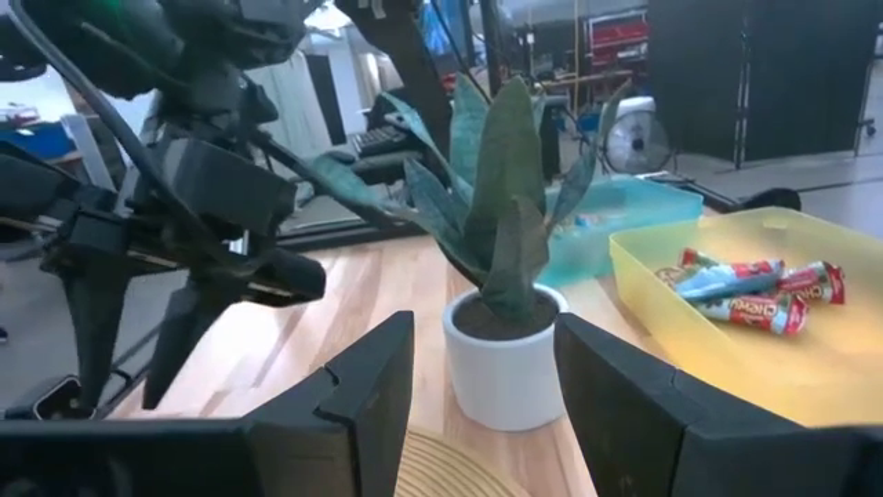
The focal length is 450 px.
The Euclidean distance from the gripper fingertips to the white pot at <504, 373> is 203 mm.
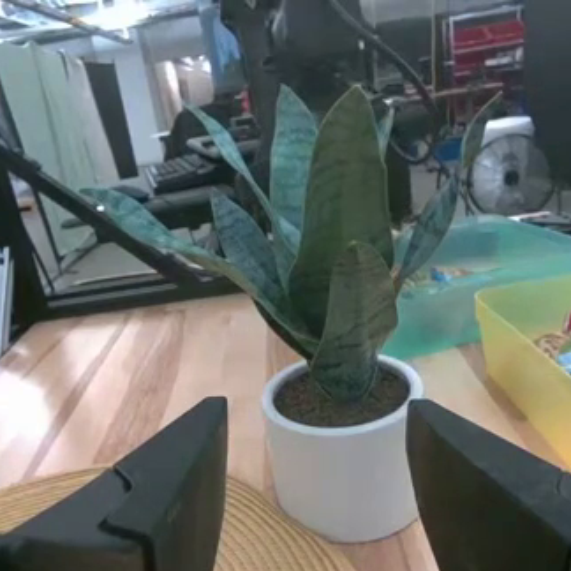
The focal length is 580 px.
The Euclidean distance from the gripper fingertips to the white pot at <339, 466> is 200 mm.
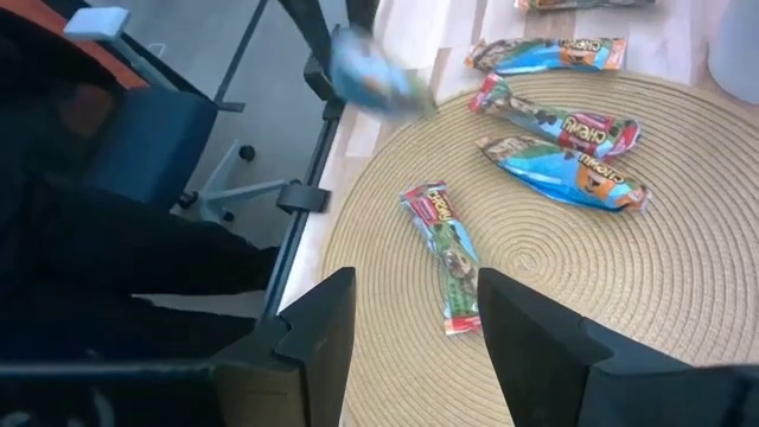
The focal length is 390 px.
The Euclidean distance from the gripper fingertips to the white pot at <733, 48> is 308 mm.
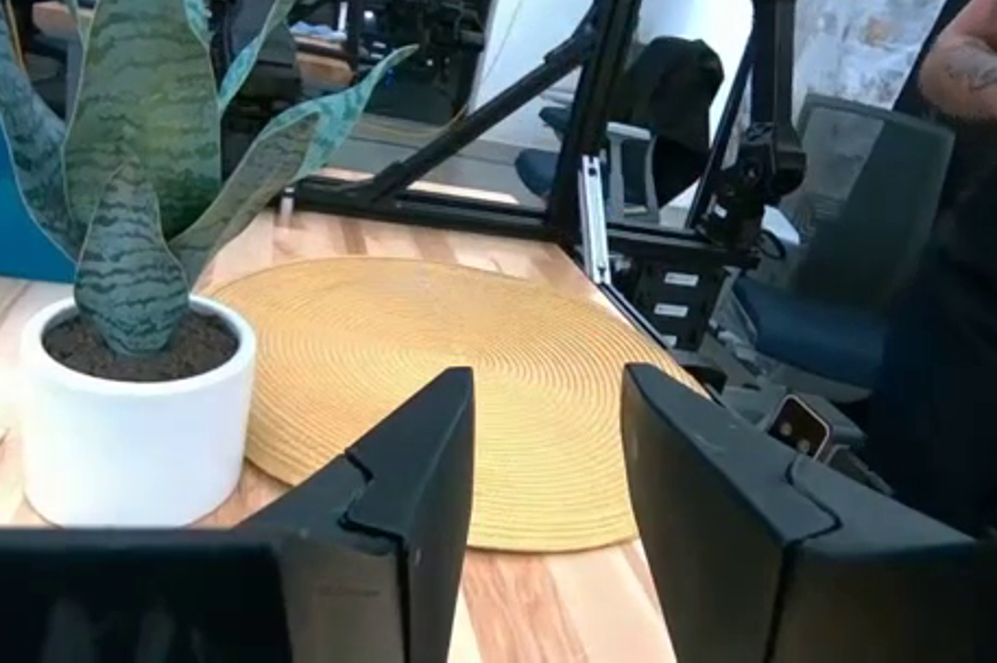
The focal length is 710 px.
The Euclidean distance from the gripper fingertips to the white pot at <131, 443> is 237 mm.
